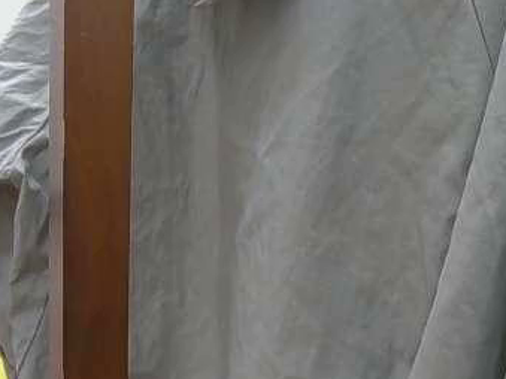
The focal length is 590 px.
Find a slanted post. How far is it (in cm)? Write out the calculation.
Location: (94, 258)
Opposite edges: (53, 255), (129, 257)
Size in pixels = sqrt((129 - 53)^2 + (257 - 255)^2) = 76 px
True size: about 4.0 cm
Distance from the camera = focal length * true size / size in pixels = 590 * 4.0 / 76 = 31.1 cm
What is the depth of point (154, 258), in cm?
40.4
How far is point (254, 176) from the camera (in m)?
0.322
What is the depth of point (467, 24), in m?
0.254
